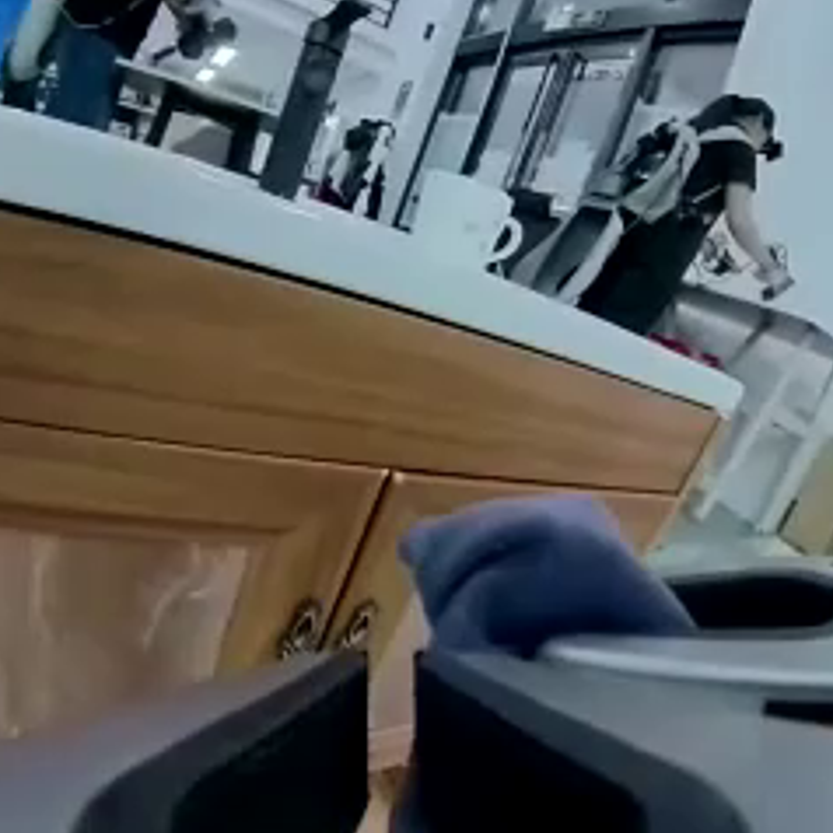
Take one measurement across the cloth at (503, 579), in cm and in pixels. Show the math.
True span ≈ 6.2 cm
Endpoints: (418, 591), (640, 561)
Apparent span = √((640 - 418)² + (591 - 561)²) = 224 px
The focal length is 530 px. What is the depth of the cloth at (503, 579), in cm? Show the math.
Distance = focal length × true span / apparent span = 530 × 6.2 / 224 = 14.7 cm
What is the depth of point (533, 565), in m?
0.135
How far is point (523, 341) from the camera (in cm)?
25.2
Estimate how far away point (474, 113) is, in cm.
445.4
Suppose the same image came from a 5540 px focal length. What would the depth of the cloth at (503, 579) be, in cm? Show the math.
Distance = focal length × true span / apparent span = 5540 × 6.2 / 224 = 153.3 cm
